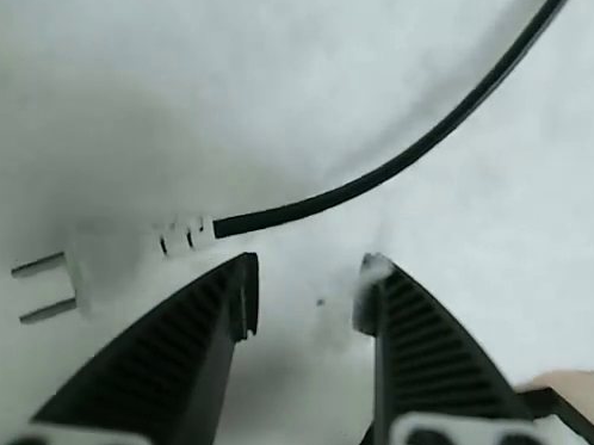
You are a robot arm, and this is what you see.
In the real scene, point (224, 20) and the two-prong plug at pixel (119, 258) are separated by 2.8in, point to point.
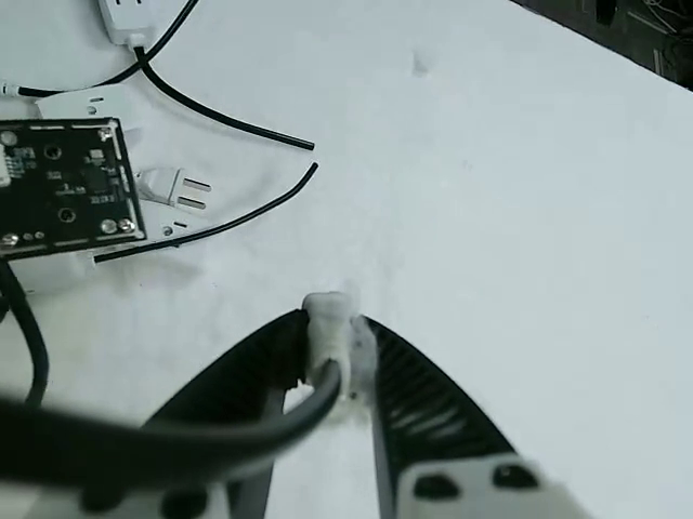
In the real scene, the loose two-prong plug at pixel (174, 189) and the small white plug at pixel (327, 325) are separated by 7.4in, point to point.
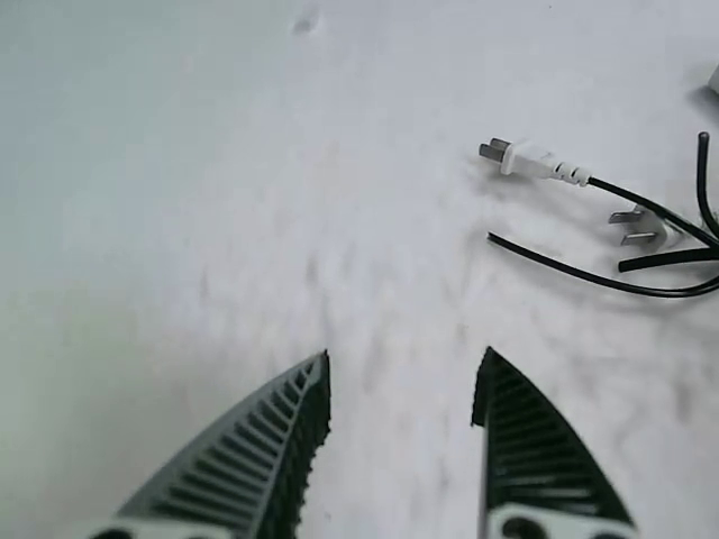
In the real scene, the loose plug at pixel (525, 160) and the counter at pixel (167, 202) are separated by 7.1in, point to point.
